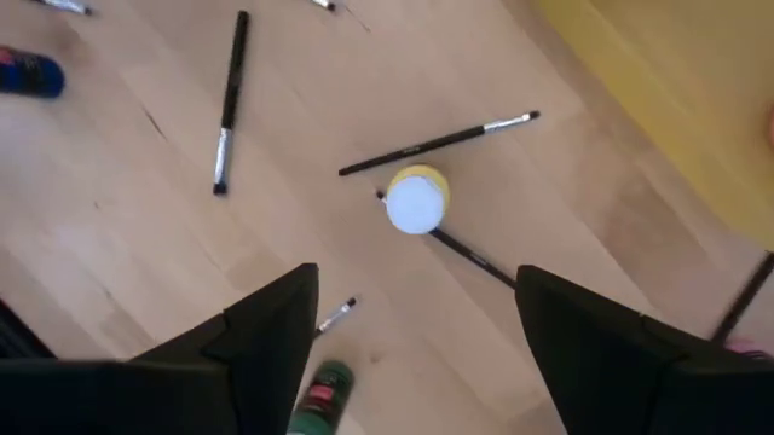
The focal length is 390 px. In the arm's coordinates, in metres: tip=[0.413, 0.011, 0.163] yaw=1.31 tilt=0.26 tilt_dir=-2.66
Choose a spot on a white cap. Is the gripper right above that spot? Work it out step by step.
White cap: pixel (415, 195)
Going straight down, the gripper lands at: (436, 227)
Error right in the image ~ -0.010 m
Error up in the image ~ 0.015 m
Image right, in the arm's axes = (cos(yaw), sin(yaw)) = (cos(1.31), sin(1.31)) = (0.258, 0.966)
Image up, in the arm's axes = (-sin(yaw), cos(yaw)) = (-0.966, 0.258)
Move = error right * image right + error up * image up = -0.010 * (0.258, 0.966) + 0.015 * (-0.966, 0.258) = (-0.017, -0.006) m
Goal = tip + move = (0.413, 0.011) + (-0.017, -0.006) = (0.396, 0.005) m
Length of the move = sqrt((-0.017)**2 + (-0.006)**2) = 0.018 m
Lined up (within 0.02 m)? 0.018 < 0.02, so yes
